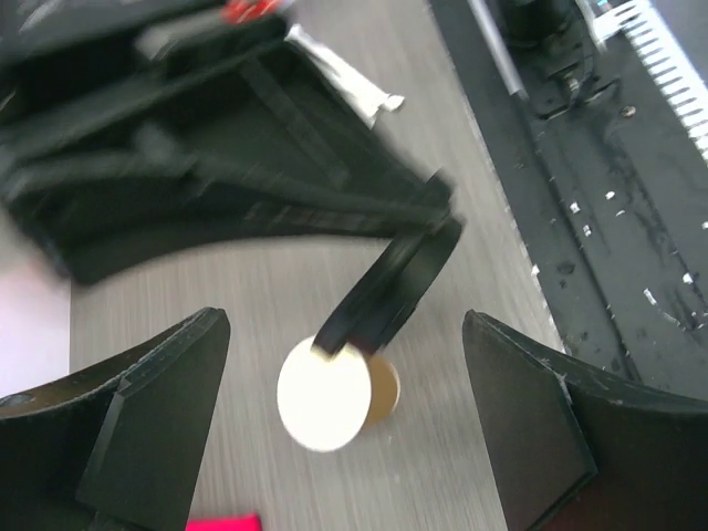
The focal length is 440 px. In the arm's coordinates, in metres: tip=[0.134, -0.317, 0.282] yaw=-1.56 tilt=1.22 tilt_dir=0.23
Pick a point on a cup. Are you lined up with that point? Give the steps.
Cup: pixel (324, 396)
Going straight down, the gripper lands at: (350, 322)
Offset right in the picture ≈ -0.126 m
Offset up in the picture ≈ -0.027 m
Picture right, in the arm's axes = (cos(yaw), sin(yaw)) = (cos(-1.56), sin(-1.56)) = (0.011, -1.000)
Picture up, in the arm's axes = (-sin(yaw), cos(yaw)) = (1.000, 0.011)
Move = offset right · picture right + offset up · picture up = -0.126 · (0.011, -1.000) + (-0.027) · (1.000, 0.011) = (-0.028, 0.126) m
Target = tip + move = (0.134, -0.317) + (-0.028, 0.126) = (0.106, -0.191) m
Length of the move = √((-0.028)² + 0.126²) = 0.129 m
Lined up (within 0.02 m)? 0.129 ≥ 0.02, so no
